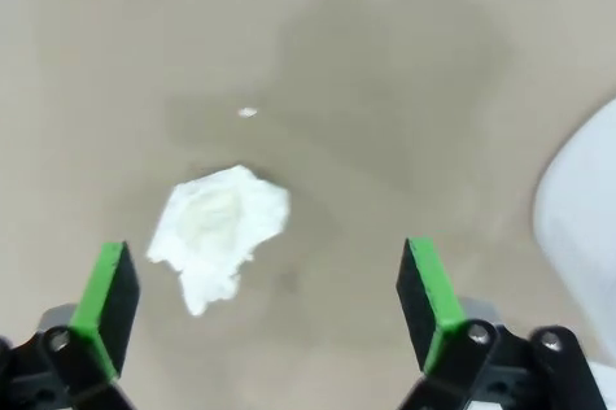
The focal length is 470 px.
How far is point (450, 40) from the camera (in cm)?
23.3
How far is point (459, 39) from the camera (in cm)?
23.3
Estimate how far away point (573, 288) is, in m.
0.21
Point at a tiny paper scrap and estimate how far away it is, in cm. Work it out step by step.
Pixel: (218, 216)
Endpoints: (169, 201), (249, 259)
Apparent size = sqrt((249 - 169)^2 + (259 - 201)^2) = 99 px
Real size: about 5.8 cm
Distance = focal length * real size / apparent size = 470 * 5.8 / 99 = 27.5 cm
